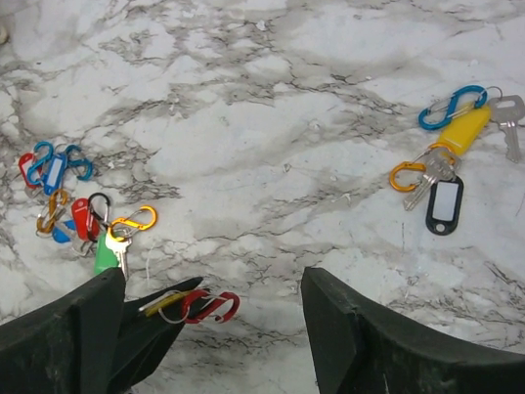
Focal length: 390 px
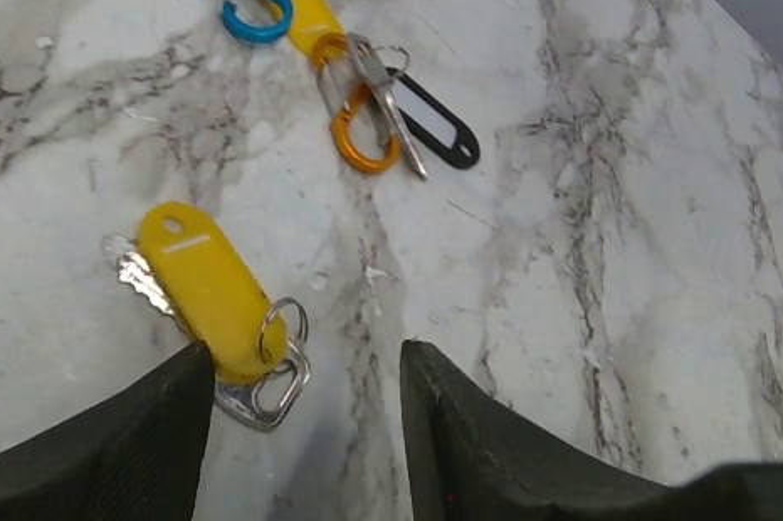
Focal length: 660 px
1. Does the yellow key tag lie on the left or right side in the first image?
Right.
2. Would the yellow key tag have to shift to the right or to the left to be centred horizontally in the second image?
Right.
